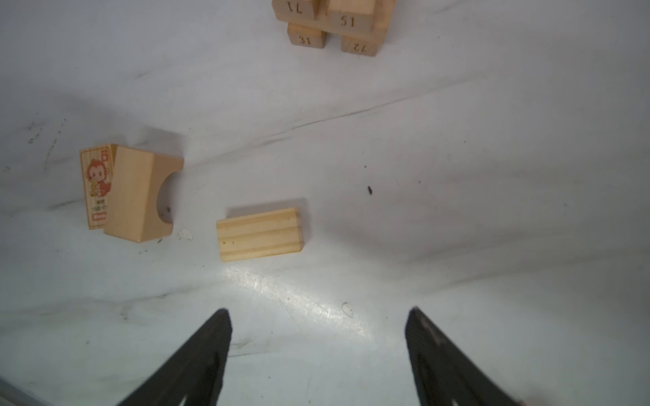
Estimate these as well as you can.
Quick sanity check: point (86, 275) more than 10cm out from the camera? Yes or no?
yes
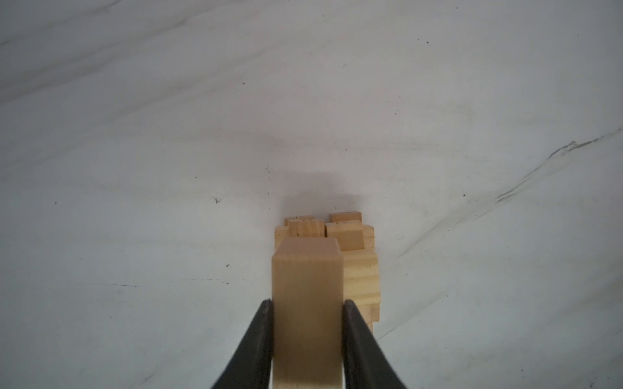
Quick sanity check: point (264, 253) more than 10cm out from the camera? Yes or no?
yes
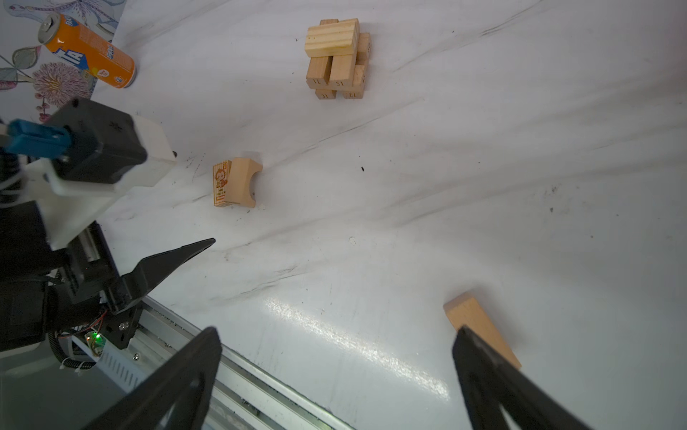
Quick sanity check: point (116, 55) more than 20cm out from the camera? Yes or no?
yes
